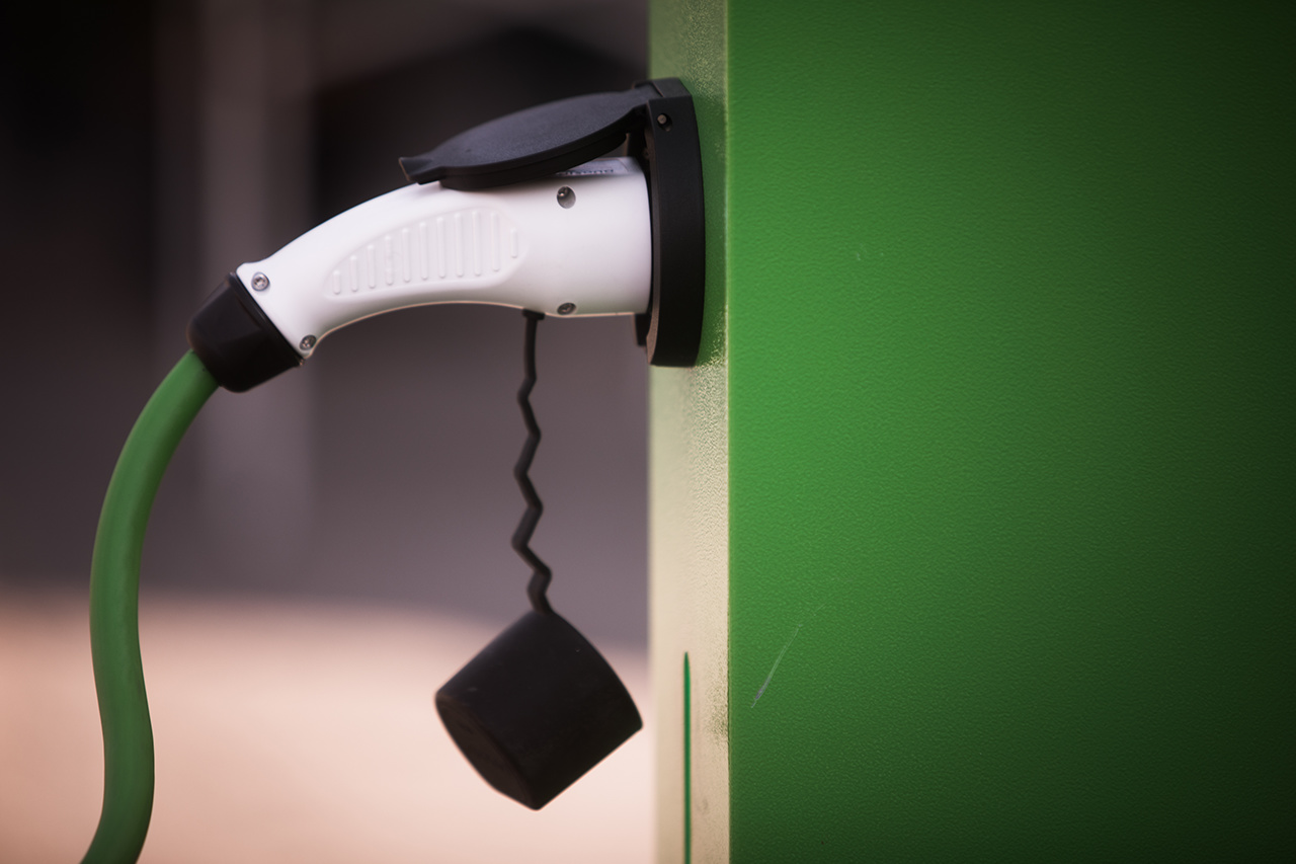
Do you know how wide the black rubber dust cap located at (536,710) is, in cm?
7.1cm
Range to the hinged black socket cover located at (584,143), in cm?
38.9cm
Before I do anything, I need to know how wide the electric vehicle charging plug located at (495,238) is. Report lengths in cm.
6.7cm
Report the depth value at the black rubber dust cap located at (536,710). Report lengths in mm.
431mm
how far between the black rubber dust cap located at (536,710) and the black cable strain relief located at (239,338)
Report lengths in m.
0.186m
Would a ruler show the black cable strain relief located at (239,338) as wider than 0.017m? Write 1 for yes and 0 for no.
1
